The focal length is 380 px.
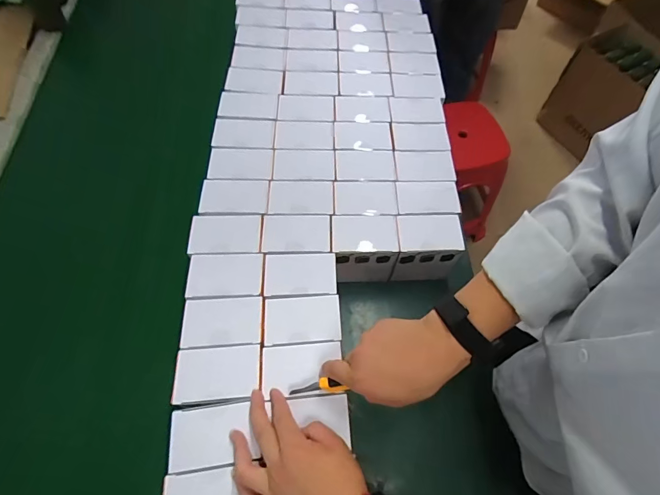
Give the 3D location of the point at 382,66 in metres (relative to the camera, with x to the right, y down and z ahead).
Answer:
(0.102, -0.350, 0.732)

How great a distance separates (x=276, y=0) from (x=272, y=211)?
20.29 inches

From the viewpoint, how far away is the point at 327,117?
672 mm

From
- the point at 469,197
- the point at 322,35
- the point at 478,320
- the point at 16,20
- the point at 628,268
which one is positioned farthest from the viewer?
the point at 469,197

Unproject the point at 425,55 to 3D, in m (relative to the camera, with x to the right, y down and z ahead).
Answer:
(0.191, -0.384, 0.752)

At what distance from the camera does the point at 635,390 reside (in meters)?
0.248

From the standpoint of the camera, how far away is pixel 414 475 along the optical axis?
1.715 ft

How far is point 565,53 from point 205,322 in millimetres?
2710

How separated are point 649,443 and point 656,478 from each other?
0.068ft

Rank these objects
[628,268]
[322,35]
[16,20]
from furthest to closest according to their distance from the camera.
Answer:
[16,20], [322,35], [628,268]

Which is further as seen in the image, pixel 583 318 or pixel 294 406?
pixel 294 406

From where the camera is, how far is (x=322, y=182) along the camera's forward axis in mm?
607

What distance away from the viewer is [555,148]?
5.670ft

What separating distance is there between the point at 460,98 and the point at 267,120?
1.556 m

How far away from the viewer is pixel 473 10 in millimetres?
1300

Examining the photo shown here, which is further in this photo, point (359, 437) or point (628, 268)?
point (359, 437)

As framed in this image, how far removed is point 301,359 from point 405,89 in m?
0.527

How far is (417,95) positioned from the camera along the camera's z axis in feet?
2.309

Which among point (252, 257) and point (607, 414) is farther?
point (252, 257)

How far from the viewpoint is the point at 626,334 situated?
252mm

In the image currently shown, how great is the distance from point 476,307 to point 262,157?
0.428 m

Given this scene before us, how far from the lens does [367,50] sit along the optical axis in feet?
2.484

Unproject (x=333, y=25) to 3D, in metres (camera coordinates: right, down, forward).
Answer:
(0.008, -0.459, 0.792)
